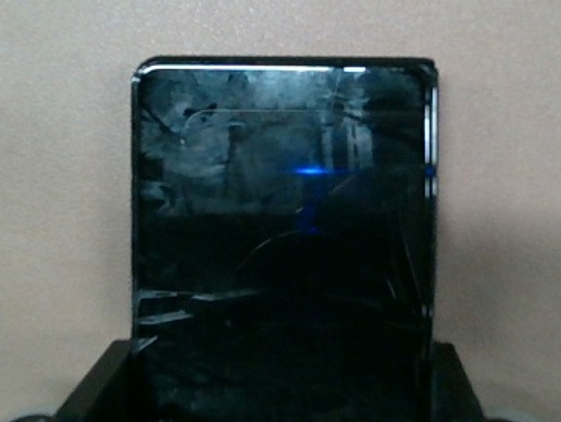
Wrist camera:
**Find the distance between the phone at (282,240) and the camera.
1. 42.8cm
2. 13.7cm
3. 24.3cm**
2

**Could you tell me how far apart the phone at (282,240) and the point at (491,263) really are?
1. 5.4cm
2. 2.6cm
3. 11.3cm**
1

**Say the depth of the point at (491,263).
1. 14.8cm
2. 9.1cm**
1

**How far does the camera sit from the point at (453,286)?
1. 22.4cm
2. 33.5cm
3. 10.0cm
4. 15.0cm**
4

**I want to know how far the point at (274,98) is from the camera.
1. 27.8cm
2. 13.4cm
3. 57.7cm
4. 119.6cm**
2

